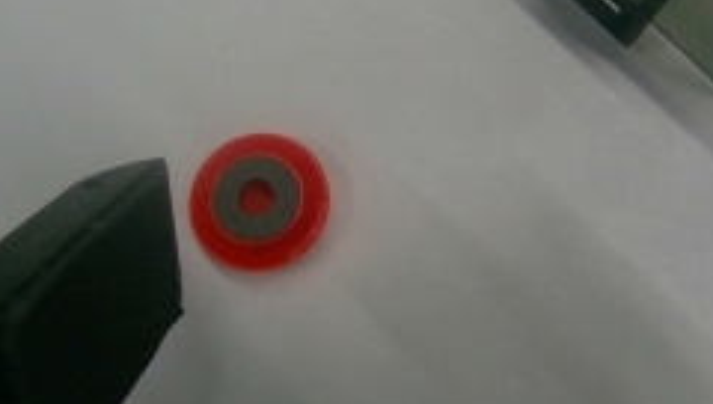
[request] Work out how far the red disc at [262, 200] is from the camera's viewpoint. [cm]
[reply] 13.7 cm
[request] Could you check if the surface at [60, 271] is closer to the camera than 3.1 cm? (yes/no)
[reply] no
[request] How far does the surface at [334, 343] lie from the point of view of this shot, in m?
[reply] 0.135 m
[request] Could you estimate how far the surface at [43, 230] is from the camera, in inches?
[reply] 3.0 in
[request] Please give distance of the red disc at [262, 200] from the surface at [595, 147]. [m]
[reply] 0.073 m
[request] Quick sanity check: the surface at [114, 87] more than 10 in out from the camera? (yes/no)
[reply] no
